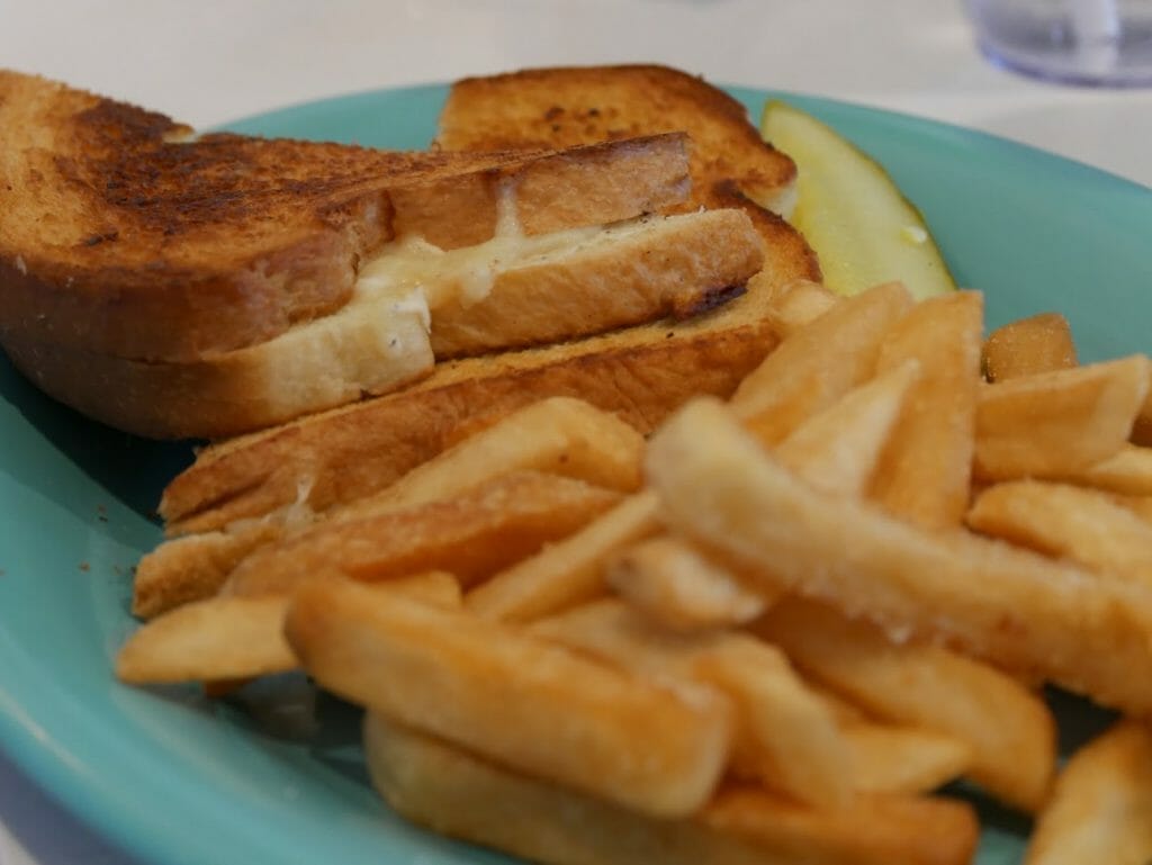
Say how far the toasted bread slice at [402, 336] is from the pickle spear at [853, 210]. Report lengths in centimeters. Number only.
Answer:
12
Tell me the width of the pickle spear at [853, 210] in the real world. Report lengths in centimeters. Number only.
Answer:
2
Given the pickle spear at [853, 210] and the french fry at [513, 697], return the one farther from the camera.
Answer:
pickle spear
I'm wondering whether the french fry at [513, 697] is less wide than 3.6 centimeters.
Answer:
yes
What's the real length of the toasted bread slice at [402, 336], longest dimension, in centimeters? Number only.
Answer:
12
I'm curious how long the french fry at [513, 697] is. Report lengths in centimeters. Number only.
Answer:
6
